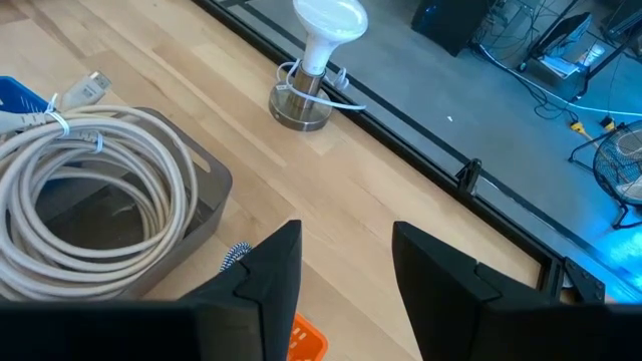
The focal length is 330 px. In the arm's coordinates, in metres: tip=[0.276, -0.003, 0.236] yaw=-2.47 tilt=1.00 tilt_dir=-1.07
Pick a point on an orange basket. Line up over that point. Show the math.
Orange basket: pixel (308, 342)
Spot straight below the gripper: (263, 350)
Offset right in the image: about 0.032 m
Offset up in the image: about 0.000 m
Image right, in the arm's axes = (cos(yaw), sin(yaw)) = (cos(-2.47), sin(-2.47)) = (-0.783, -0.622)
Image up, in the arm's axes = (-sin(yaw), cos(yaw)) = (0.622, -0.783)
Move = offset right * image right + offset up * image up = 0.032 * (-0.783, -0.622) + 0.000 * (0.622, -0.783) = (-0.025, -0.020) m
Goal = tip + move = (0.276, -0.003) + (-0.025, -0.020) = (0.251, -0.023) m
Distance to move = sqrt((-0.025)^2 + (-0.020)^2) = 0.032 m
Lined up before moving (within 0.02 m)? 0.032 >= 0.02, so no
